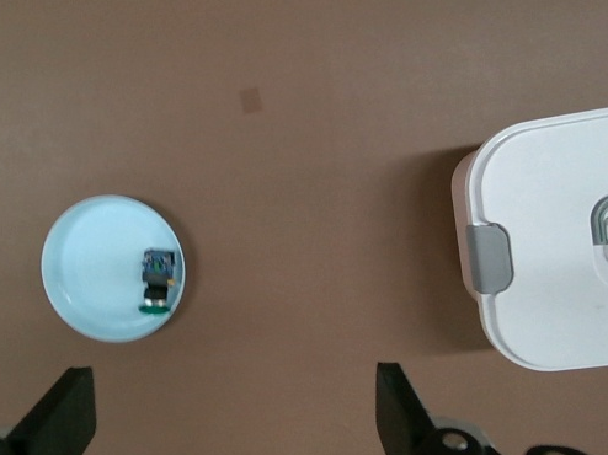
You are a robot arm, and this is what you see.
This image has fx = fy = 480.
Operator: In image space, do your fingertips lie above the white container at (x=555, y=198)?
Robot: no
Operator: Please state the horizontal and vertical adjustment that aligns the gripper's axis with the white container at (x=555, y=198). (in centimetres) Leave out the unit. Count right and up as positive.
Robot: [27.2, 3.3]
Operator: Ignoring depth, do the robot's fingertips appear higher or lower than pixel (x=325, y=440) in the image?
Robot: higher
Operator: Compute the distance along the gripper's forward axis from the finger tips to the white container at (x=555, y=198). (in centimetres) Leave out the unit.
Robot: 27.3
